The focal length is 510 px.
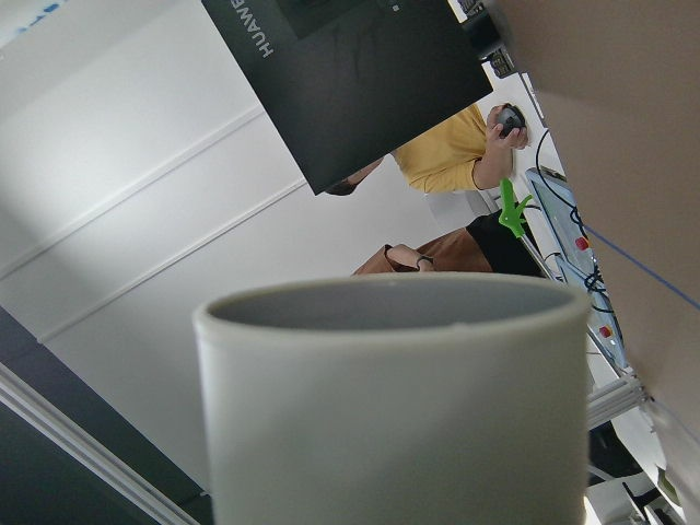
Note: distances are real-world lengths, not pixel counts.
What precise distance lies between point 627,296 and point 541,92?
36.8 centimetres

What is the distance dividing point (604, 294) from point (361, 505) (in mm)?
1262

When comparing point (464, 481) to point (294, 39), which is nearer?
point (464, 481)

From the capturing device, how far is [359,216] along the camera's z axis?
281.6 centimetres

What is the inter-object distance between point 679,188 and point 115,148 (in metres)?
2.54

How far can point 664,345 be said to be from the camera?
783mm

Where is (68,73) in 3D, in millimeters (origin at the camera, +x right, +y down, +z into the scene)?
(-1321, -873, 2354)

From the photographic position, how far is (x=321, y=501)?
101 mm

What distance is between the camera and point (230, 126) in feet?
8.30

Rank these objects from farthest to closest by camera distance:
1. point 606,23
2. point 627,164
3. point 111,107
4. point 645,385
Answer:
point 111,107 → point 645,385 → point 627,164 → point 606,23

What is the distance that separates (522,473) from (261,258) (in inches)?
109.43

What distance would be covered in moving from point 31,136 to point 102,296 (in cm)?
89.4

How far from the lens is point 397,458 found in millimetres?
98

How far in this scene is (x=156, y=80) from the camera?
2412 mm

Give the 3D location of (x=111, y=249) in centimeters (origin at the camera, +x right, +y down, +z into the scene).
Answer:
(-128.1, -5.8, 269.6)

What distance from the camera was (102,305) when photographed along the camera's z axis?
2810mm

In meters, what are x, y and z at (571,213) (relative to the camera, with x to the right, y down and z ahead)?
(0.465, -0.099, 1.069)

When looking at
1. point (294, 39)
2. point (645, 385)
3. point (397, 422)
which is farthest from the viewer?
point (645, 385)

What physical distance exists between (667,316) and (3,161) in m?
2.82

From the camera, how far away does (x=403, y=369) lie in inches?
3.77

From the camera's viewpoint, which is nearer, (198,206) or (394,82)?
(394,82)

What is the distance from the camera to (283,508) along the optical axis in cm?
10.5

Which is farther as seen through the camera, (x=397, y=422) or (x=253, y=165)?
(x=253, y=165)
